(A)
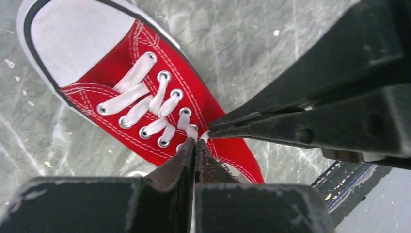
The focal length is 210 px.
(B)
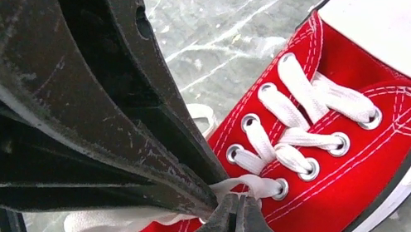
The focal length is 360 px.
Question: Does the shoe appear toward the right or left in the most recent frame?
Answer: right

